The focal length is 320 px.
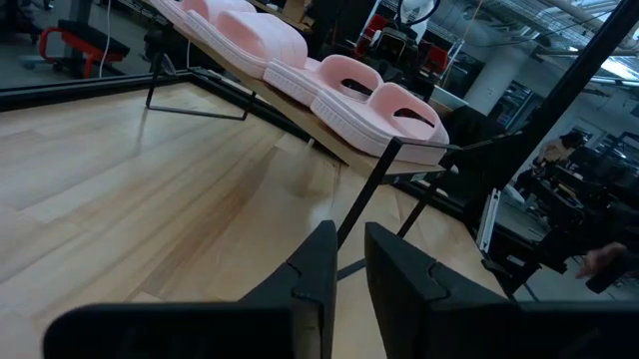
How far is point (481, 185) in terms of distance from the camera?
2.487 feet

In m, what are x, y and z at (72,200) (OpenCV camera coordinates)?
(-0.235, 0.017, 0.302)

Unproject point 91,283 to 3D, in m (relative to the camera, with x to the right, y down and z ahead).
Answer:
(-0.176, 0.077, 0.244)

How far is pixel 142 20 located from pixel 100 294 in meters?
3.615

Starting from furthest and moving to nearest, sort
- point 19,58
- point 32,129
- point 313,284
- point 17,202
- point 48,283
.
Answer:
point 19,58 → point 32,129 → point 17,202 → point 48,283 → point 313,284

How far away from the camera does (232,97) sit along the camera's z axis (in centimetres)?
74.9

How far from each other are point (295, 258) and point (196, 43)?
1.250 ft

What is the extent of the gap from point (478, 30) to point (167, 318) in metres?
4.976

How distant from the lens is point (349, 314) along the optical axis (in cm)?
34.3

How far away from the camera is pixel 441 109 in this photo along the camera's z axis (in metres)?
2.279

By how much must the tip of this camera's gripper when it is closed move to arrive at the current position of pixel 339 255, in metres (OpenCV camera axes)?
(0.014, 0.077, 0.316)

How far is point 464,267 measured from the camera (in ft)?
1.887

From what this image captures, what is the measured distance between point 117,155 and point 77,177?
67mm

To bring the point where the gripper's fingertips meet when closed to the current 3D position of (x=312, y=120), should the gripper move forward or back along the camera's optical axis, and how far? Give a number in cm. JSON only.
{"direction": "forward", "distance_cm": 20.6}

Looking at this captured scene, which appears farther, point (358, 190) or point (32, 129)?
point (358, 190)

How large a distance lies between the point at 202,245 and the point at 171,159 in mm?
167

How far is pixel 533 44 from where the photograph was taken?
4.035 meters

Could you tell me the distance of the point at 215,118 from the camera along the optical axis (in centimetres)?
62.8

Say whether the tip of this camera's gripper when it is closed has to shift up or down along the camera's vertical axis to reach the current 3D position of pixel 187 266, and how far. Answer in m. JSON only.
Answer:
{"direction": "down", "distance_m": 0.059}

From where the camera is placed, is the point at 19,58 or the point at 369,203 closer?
the point at 369,203

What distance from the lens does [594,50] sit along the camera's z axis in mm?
635

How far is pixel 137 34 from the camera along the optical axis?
8.947ft

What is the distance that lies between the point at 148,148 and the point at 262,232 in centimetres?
19.9

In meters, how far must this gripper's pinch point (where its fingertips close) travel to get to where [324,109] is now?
0.202

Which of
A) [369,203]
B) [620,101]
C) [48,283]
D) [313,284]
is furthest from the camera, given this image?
[620,101]

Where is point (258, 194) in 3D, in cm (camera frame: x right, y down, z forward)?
(-9.1, 1.8, 46.3)

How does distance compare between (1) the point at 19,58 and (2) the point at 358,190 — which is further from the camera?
(1) the point at 19,58
